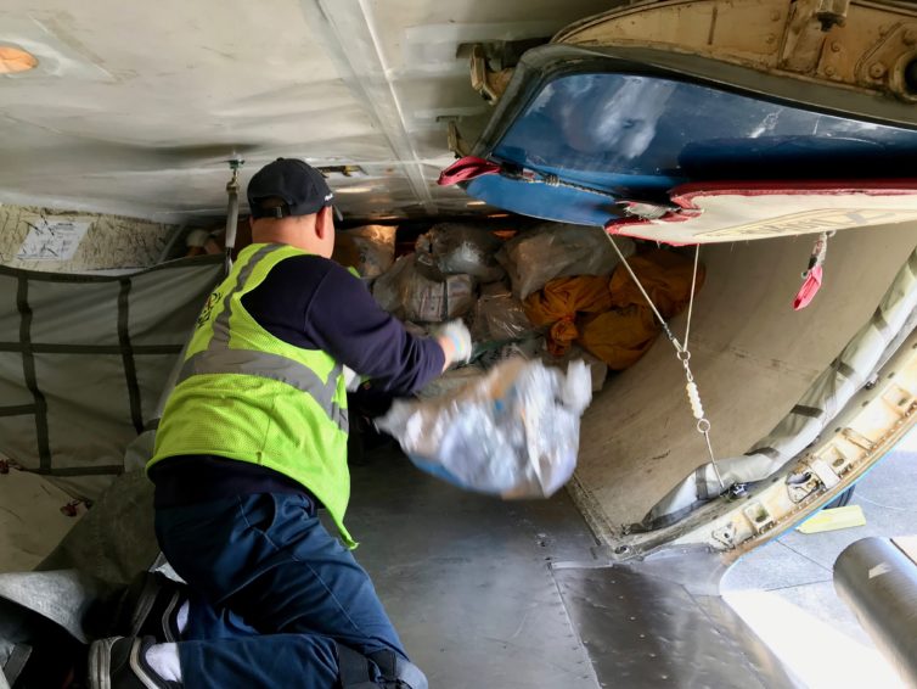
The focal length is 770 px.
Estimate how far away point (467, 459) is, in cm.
221.9
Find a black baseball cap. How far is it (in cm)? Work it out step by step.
Position in the image: (288, 189)
Edge pixels: (248, 190), (330, 189)
Size in the image = sqrt((330 - 248)^2 + (190 - 189)^2) = 82 px
Physical size: about 20.4 cm
Depth = focal length * physical size / size in the image = 770 * 20.4 / 82 = 191.6 cm
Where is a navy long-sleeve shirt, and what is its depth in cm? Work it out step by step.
Position in the image: (327, 329)
Edge pixels: (172, 504), (371, 295)
Size in the image = sqrt((371 - 172)^2 + (504 - 295)^2) = 289 px
Physical size: about 66.0 cm
Depth = focal length * physical size / size in the image = 770 * 66.0 / 289 = 175.8 cm
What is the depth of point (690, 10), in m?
1.35
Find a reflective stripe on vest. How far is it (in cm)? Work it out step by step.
Position in the image: (260, 359)
Edge pixels: (214, 320), (346, 418)
Size in the image = sqrt((346 - 214)^2 + (418 - 320)^2) = 164 px
Physical size: about 37.3 cm
Depth = focal length * physical size / size in the image = 770 * 37.3 / 164 = 175.1 cm
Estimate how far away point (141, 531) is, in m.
2.29
